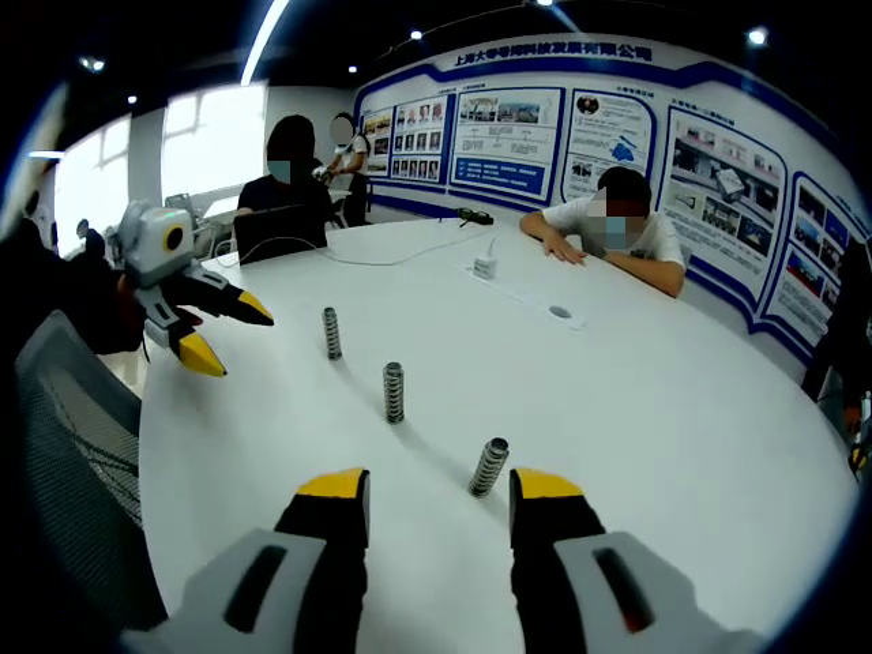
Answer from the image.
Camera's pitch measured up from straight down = 59°
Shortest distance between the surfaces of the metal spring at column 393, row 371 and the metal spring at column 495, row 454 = 80 mm
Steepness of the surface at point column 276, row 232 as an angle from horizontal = 81°
